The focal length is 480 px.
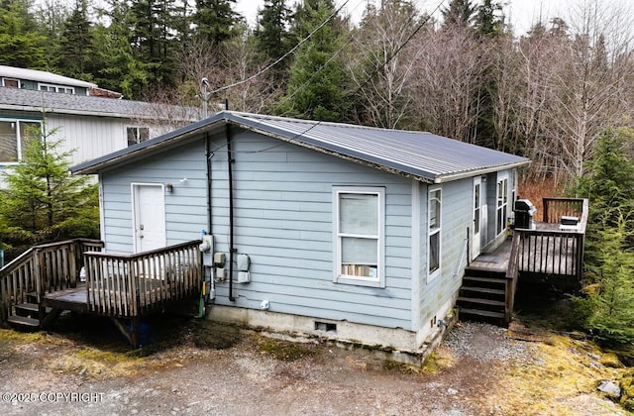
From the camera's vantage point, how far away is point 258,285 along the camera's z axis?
7.95 meters

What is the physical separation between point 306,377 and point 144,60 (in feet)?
96.6

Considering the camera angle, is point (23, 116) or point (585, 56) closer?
point (23, 116)

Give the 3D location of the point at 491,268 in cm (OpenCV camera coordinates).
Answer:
(352, 123, 963)

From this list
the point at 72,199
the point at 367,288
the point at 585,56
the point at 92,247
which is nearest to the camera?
the point at 367,288

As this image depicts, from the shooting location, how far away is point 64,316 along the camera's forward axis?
9.05 metres

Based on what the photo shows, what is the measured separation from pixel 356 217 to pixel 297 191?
104cm

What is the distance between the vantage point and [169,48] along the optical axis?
32.0 meters

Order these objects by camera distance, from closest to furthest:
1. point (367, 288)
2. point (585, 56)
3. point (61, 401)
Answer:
point (61, 401)
point (367, 288)
point (585, 56)

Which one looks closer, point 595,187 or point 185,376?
point 185,376

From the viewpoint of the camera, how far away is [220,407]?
18.7 ft

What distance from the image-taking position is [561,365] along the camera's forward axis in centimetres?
712

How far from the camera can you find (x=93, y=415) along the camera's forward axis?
5.51 meters

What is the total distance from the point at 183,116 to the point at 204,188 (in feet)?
34.0

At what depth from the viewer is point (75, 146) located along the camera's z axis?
15.8 metres

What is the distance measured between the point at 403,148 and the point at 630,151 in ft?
41.2

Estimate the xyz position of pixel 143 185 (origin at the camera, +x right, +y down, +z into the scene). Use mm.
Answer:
(-3189, -409, 8773)

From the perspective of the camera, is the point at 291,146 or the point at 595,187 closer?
the point at 291,146

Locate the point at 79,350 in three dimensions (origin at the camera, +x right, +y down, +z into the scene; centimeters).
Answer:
(-371, 222, 748)

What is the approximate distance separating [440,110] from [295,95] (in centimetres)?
722

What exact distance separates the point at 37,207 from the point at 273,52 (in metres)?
20.8

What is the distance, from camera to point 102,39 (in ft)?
108

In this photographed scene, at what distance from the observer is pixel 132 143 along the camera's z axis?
18281 millimetres
